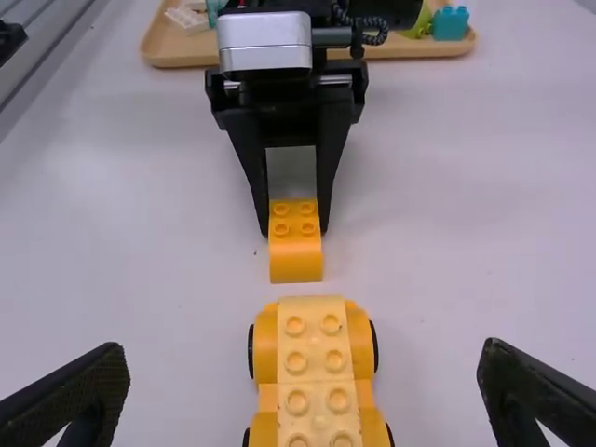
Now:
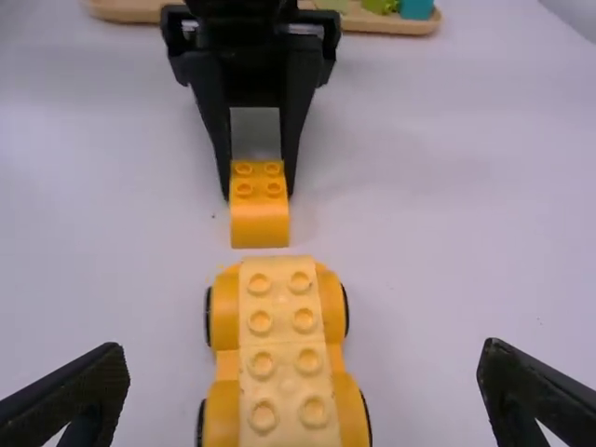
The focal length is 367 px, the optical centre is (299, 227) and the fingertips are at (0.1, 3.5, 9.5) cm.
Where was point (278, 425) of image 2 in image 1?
out of view
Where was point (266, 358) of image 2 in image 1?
[300, 395]
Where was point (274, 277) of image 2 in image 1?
[307, 319]
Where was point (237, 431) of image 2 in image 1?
out of view
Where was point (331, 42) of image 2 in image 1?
[360, 88]
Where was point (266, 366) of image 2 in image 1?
[300, 403]
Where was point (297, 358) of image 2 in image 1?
[328, 396]
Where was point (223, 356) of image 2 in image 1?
[264, 388]
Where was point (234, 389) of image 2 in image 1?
[273, 422]
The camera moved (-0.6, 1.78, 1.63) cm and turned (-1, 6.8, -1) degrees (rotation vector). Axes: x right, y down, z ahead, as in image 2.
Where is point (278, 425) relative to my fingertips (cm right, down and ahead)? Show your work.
Match in image 1: out of view, so can't triangulate
Depth ~ 11.3 cm
Right of the camera = (x - centre x) * depth / focal length = (278 - 299) * 11.3 / 367 = -0.6 cm
Down from the camera = (y - centre y) * depth / focal length = (425 - 227) * 11.3 / 367 = 6.1 cm
From the fingertips = (right, down, depth) - fingertips = (-0.6, 6.1, 11.3) - (0.1, 3.5, 9.5) = (-0.7, 2.6, 1.8) cm
Between the fingers? no
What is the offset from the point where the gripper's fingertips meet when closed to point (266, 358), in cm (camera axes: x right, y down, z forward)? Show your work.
Match in image 1: (300, 395)
Lens distortion: small
With the camera's turn undone = (300, 395) rotated by (1, -6.8, 1) degrees = (254, 388)
Disparity in y = 388 - 358 = 30 px
Pixels from centre = 388 - 227 = 161 px
Depth = (focal length * move down - pixels from centre * move ahead) / disparity = (367 * 1.78 - 161 * 1.63) / 30 = (653.26 - 262.43) / 30 = 390.83 / 30 = 13.0 cm
Right of the camera = (x - centre x) * depth / focal length = (266 - 299) * 13.0 / 367 = -1.2 cm
Down from the camera = (y - centre y) * depth / focal length = (358 - 227) * 13.0 / 367 = 4.6 cm
From the fingertips = (right, down, depth) - fingertips = (-1.2, 4.6, 13.0) - (0.1, 3.5, 9.5) = (-1.3, 1.1, 3.5) cm
Between the fingers? no
